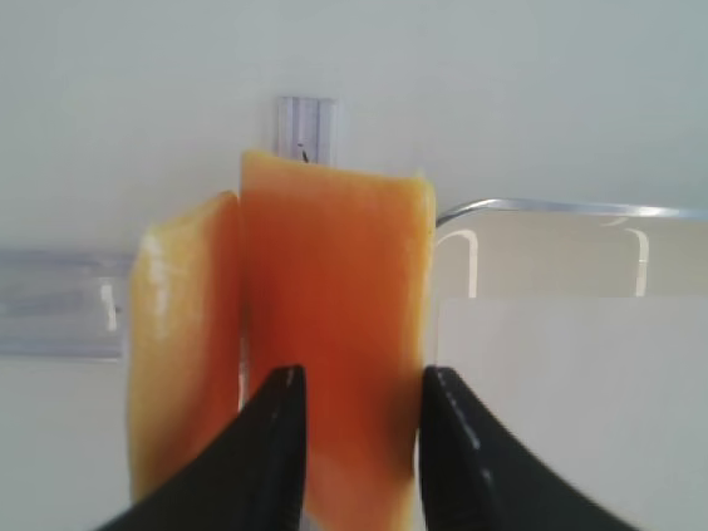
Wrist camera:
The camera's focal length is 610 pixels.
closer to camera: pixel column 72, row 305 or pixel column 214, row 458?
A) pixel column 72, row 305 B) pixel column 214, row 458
B) pixel column 214, row 458
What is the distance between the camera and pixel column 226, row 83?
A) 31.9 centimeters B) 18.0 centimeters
B) 18.0 centimeters
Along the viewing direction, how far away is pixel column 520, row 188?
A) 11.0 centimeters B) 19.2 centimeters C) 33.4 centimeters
B) 19.2 centimeters
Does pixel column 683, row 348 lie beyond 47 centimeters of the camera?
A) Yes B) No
B) No
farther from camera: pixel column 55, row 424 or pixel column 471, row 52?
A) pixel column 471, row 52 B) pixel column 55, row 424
B) pixel column 55, row 424
